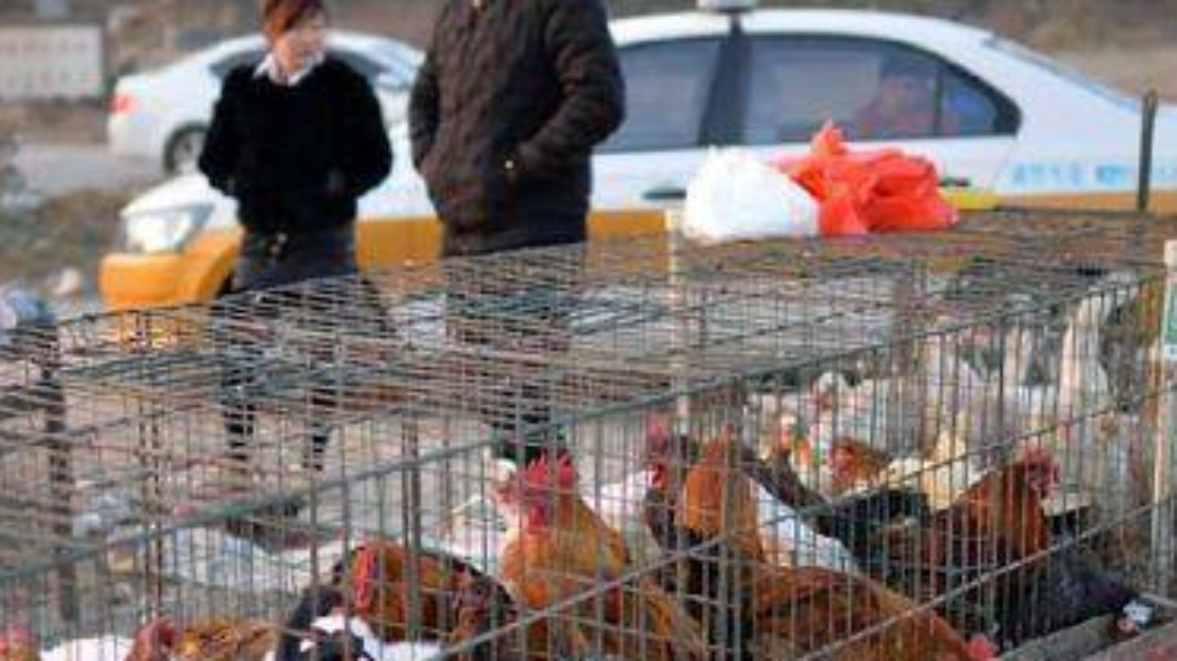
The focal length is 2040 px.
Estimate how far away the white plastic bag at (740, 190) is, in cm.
548.0
